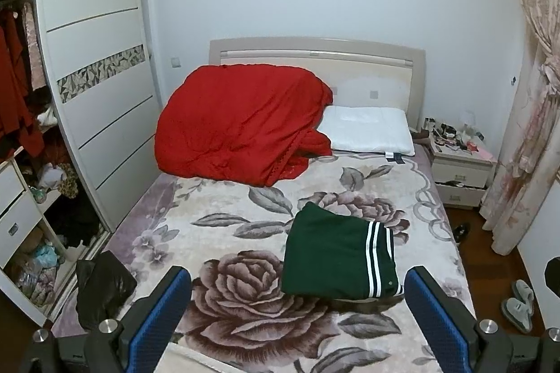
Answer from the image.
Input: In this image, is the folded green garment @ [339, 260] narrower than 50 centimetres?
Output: yes
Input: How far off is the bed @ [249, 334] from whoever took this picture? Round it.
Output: 70 centimetres
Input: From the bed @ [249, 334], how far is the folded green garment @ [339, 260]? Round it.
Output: 35 centimetres
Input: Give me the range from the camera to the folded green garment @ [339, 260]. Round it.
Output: 81 centimetres
